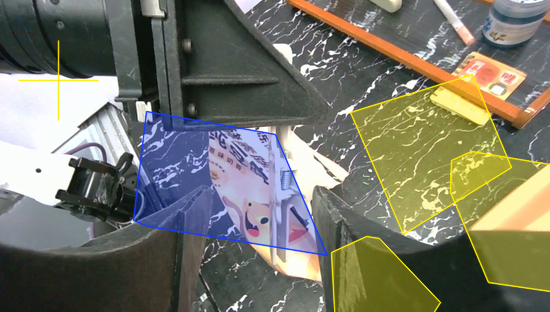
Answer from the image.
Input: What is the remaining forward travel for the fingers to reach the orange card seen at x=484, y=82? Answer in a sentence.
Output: In the gripper's forward direction, the gap from the tips to the orange card seen at x=484, y=82 measures 0.259 m.
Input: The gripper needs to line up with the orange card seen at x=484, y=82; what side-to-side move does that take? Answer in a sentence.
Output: With respect to the gripper tips, the lateral displacement of the orange card seen at x=484, y=82 is 0.315 m to the right.
